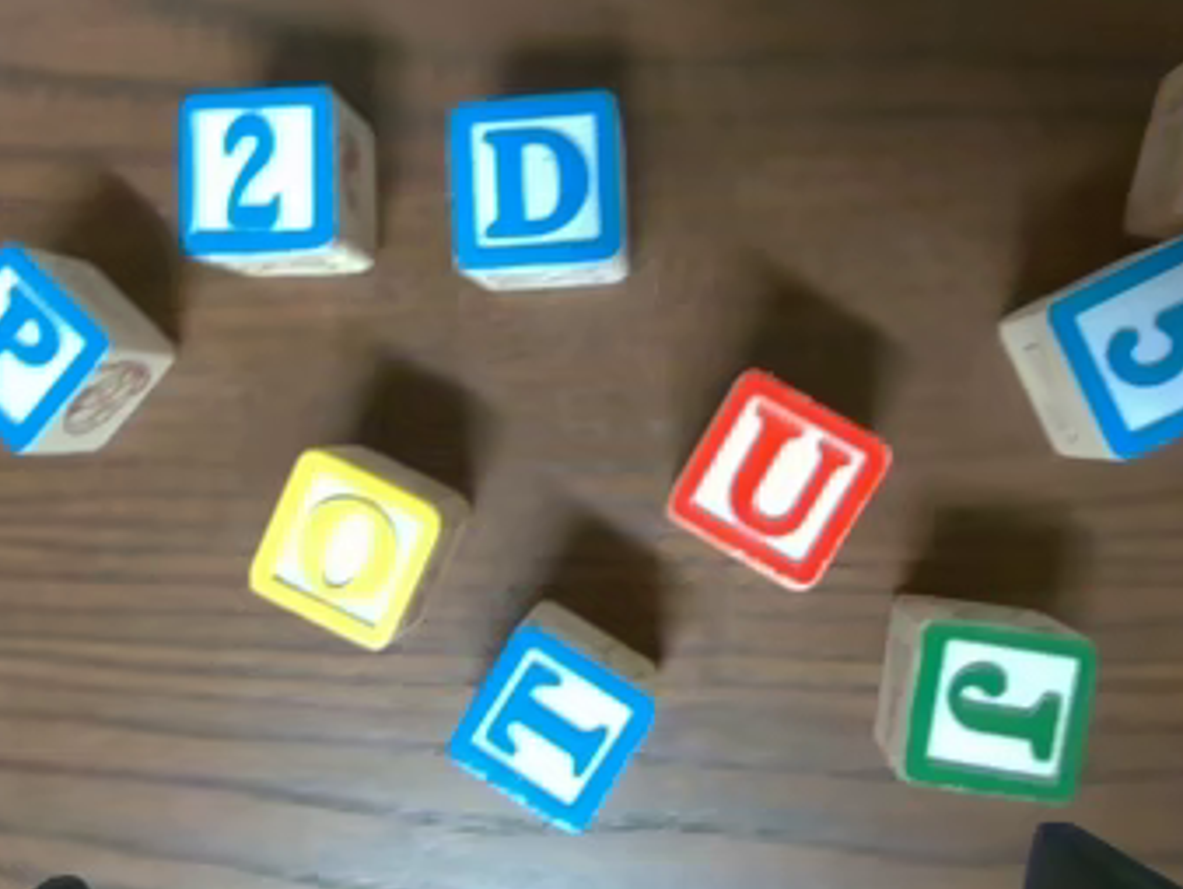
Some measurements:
width of the yellow-faced cube near [369, 519] in scene:
3.2 cm.
the yellow-faced cube near [369, 519] depth estimate:
21.2 cm.
